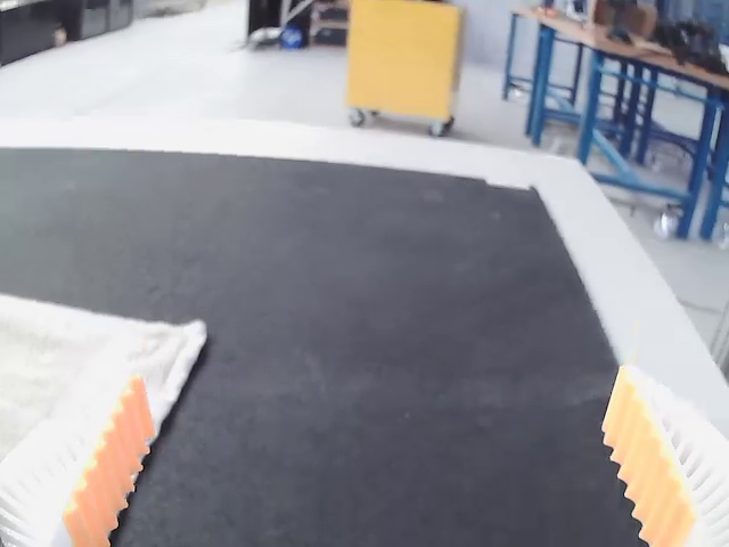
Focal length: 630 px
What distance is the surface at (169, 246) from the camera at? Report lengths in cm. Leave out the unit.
62.0
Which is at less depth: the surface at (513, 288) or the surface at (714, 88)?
surface at (513, 288)
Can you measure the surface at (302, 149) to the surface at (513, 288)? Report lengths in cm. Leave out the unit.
46.9
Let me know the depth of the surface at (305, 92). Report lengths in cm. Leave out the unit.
439.6
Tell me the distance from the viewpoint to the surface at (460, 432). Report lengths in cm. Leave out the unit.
42.2
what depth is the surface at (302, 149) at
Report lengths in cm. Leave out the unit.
95.0
